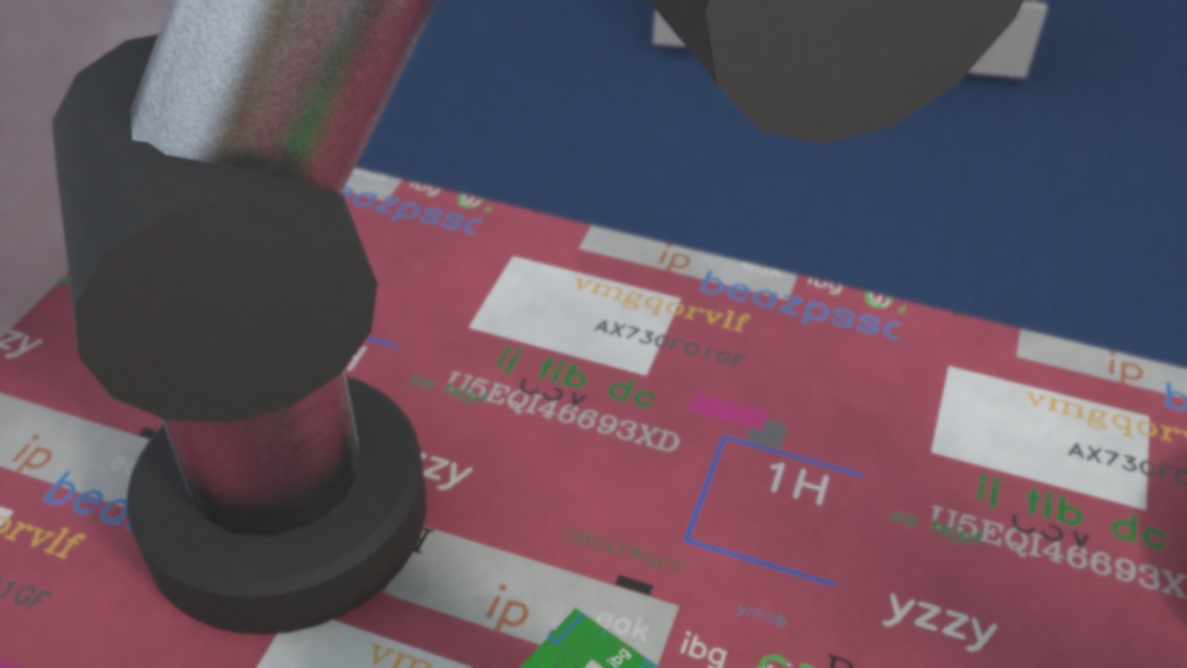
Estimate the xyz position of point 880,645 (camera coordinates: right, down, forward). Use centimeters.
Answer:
(11.5, 12.4, 47.9)

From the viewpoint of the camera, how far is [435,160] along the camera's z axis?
1728 millimetres

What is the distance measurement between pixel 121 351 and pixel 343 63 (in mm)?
111

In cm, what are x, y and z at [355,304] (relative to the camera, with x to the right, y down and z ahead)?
(-7.6, -0.9, 38.5)

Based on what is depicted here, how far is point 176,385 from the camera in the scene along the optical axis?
14.96 inches

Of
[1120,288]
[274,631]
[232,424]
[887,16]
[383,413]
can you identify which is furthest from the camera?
[1120,288]

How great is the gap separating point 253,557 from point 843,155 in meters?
1.424

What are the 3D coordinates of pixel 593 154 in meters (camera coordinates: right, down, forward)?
(-0.001, -0.261, 1.743)

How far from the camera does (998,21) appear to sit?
29.8 centimetres

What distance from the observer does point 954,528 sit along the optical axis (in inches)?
20.47

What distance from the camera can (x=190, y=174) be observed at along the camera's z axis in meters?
0.349

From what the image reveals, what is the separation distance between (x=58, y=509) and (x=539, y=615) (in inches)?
8.51

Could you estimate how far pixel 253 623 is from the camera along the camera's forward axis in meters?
0.468

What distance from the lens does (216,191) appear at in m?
0.344

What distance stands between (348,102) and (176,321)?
8.5cm

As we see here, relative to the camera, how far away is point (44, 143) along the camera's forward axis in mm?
588

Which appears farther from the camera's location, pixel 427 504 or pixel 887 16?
pixel 427 504

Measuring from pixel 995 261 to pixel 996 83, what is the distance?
0.438 meters

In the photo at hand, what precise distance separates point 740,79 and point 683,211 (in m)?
1.381

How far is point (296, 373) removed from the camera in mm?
395

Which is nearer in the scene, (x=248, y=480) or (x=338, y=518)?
(x=248, y=480)

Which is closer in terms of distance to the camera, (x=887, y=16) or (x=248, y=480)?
(x=887, y=16)

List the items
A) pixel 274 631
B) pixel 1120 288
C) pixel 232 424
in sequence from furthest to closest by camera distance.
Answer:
pixel 1120 288 > pixel 274 631 > pixel 232 424
